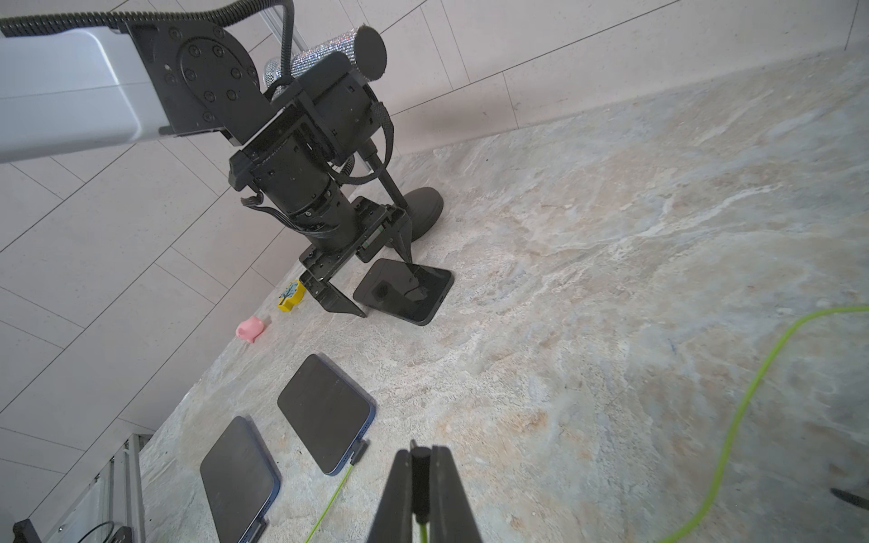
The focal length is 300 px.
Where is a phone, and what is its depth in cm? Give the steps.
Position in the image: (405, 289)
Edge pixels: (393, 315), (412, 264)
Apparent span = sqrt((412 - 393)^2 + (315 - 264)^2) = 54 px
True span: about 7.1 cm
Distance from the camera = focal length * true span / apparent span = 300 * 7.1 / 54 = 39.4 cm
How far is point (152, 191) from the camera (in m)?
0.54
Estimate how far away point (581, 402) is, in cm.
21.3
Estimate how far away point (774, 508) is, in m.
0.14
